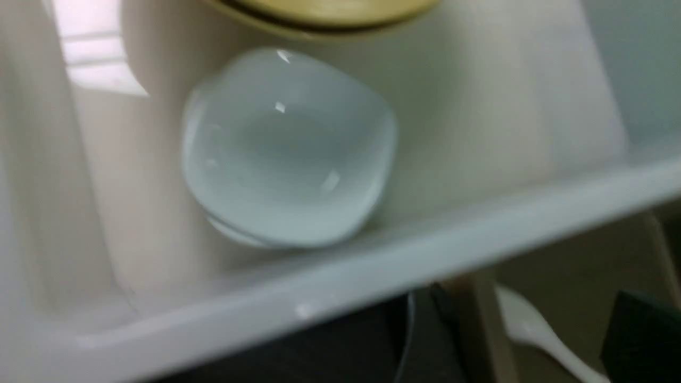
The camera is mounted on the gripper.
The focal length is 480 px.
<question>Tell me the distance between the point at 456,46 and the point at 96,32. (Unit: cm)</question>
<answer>Just about 28.0 cm.</answer>
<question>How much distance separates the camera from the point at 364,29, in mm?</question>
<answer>Its depth is about 290 mm.</answer>
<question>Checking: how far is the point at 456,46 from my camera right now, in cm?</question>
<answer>That's 42.1 cm.</answer>
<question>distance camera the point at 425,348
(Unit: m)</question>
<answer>Maybe 0.347 m.</answer>
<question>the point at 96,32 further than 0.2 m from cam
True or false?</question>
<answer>true</answer>
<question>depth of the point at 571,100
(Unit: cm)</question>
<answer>44.9 cm or so.</answer>
